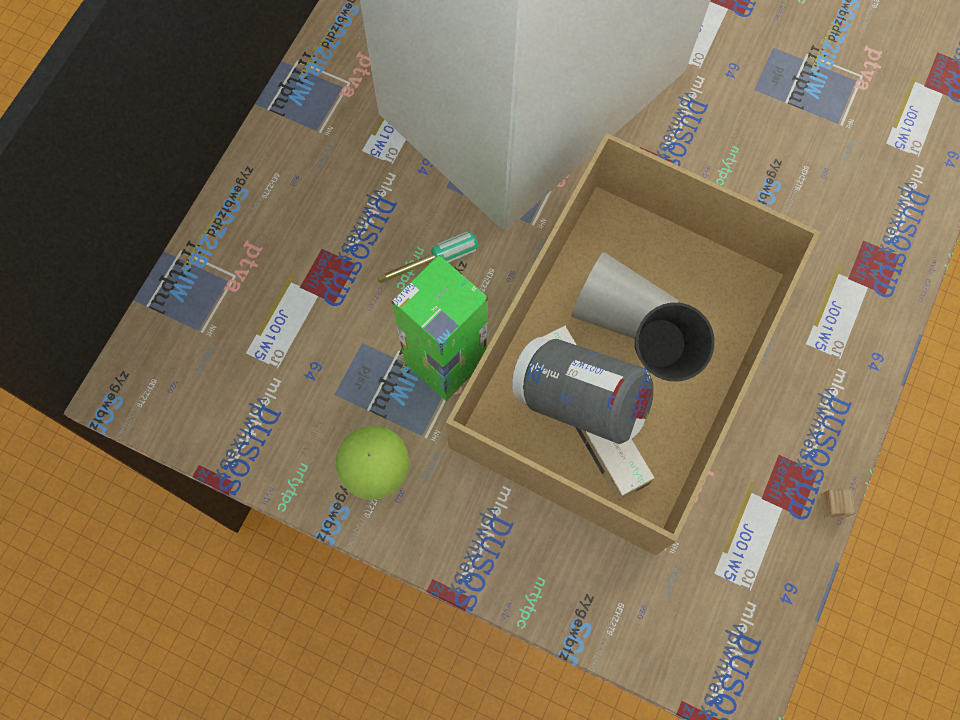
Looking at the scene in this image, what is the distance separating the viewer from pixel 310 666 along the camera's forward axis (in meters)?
1.979

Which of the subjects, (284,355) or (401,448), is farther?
(284,355)

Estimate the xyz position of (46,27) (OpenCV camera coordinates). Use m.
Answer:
(-1.026, -0.787, 2.409)

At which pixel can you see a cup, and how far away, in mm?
(674, 342), 1121 mm

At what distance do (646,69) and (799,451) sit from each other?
0.475 m

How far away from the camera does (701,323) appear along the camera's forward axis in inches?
41.78

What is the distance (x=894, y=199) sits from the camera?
125.7cm

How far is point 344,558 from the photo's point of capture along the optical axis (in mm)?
2042

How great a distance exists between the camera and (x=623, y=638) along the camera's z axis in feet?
3.602

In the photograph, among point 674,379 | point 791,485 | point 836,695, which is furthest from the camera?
point 836,695

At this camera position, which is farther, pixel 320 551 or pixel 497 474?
pixel 320 551

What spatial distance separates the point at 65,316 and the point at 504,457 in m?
0.490

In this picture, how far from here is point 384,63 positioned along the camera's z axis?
114.8 centimetres

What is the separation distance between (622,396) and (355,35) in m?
0.631

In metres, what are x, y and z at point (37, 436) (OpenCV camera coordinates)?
(-0.919, 0.159, 2.112)

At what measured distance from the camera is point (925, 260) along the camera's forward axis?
123.3 centimetres

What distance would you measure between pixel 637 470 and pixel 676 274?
258 millimetres

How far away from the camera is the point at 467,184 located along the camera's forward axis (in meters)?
1.221
